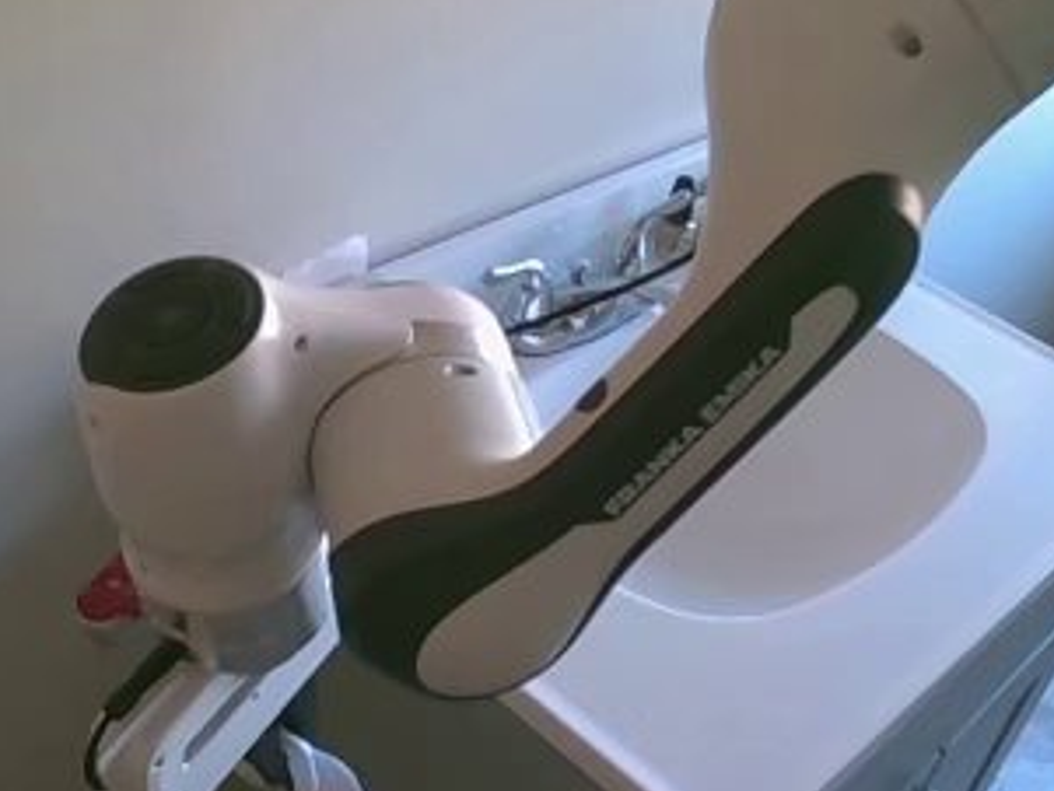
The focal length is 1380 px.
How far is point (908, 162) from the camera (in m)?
0.461
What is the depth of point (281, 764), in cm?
73.9
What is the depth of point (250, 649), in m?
0.607
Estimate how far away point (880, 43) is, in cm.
44.6
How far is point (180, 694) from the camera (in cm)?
61.4
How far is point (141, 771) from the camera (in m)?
0.603
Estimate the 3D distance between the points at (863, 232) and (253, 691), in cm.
36.2
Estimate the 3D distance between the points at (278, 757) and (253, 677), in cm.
9.0
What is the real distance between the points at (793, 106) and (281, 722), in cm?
41.5
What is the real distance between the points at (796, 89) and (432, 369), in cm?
17.4
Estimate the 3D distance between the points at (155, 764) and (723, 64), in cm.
37.3
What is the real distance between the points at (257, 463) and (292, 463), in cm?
2.0
